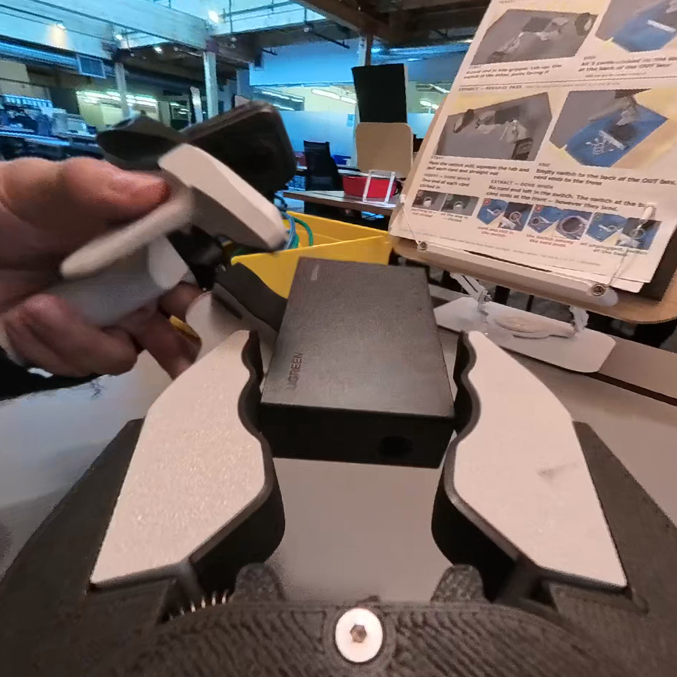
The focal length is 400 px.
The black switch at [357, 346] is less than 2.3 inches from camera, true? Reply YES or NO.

NO.

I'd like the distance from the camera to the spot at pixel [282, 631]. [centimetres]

It's roughly 4.9 centimetres from the lens.

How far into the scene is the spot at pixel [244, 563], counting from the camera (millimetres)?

About 70 millimetres from the camera.

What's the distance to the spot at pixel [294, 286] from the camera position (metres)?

The spot at pixel [294, 286] sits about 0.144 metres away.

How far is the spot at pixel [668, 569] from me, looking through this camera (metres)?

Roughly 0.057 metres.

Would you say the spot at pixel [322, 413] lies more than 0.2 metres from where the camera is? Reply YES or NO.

NO.

